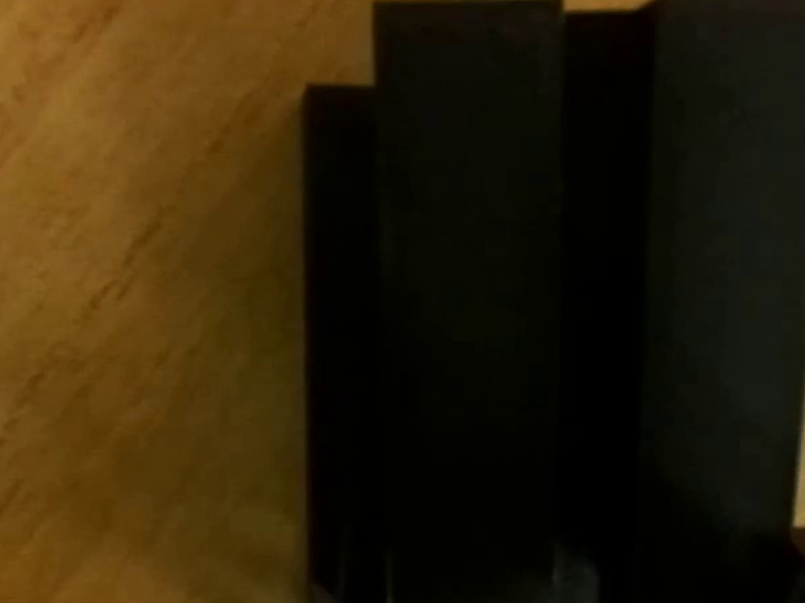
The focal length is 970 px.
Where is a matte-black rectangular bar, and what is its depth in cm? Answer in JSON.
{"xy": [745, 47], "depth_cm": 12.7}
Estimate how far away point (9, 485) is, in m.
0.176
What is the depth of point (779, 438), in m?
0.145
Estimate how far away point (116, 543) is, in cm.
18.2
